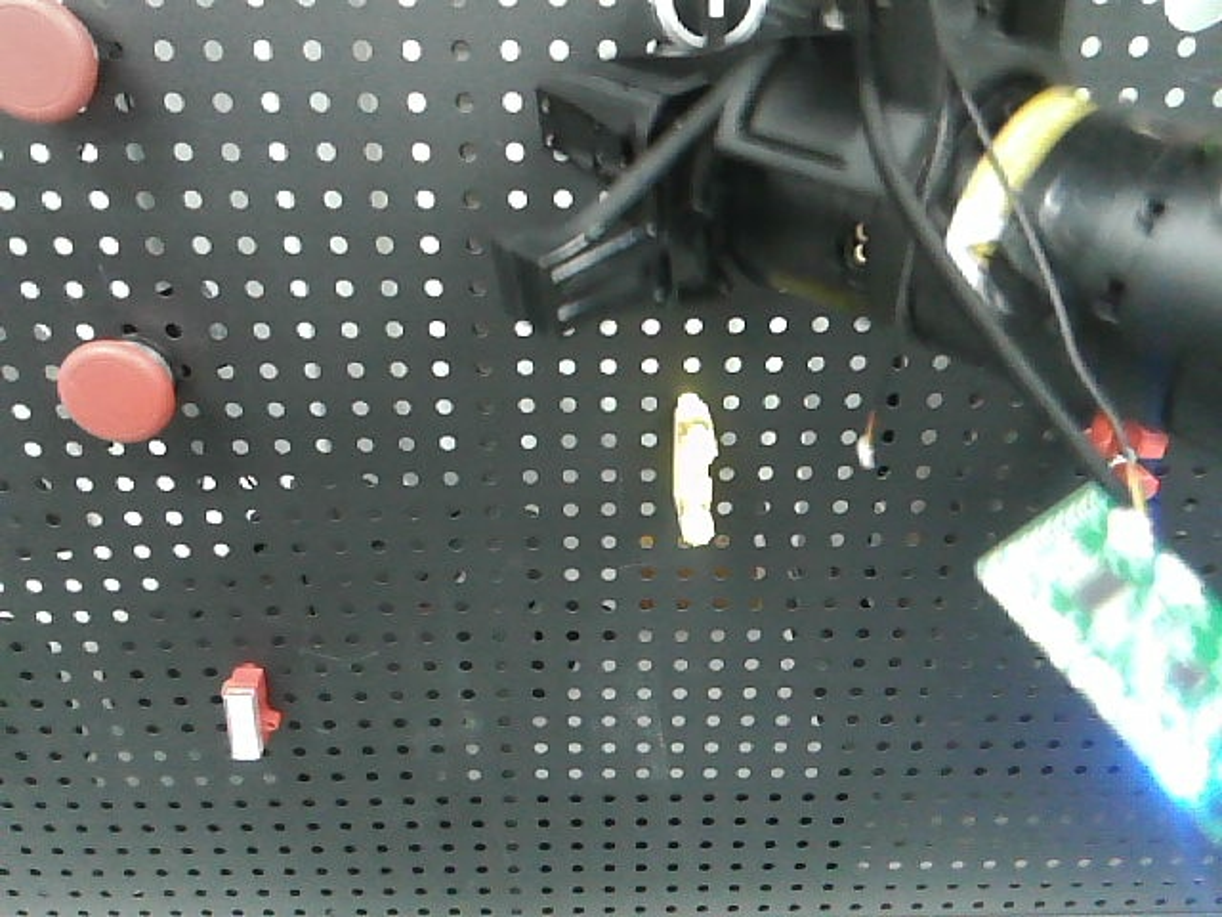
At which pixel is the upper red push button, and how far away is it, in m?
(48, 54), 0.281 m
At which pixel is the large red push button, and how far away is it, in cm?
(121, 392), 32.9 cm
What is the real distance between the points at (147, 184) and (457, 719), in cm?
25.5
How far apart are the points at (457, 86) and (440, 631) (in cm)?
22.2
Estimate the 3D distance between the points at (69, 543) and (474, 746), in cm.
19.4
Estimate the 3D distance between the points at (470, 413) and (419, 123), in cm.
10.7
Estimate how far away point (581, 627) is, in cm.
40.7
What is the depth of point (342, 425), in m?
0.36
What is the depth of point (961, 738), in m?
0.44
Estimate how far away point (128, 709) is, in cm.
42.4
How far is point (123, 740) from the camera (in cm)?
43.1
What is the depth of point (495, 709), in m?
0.43
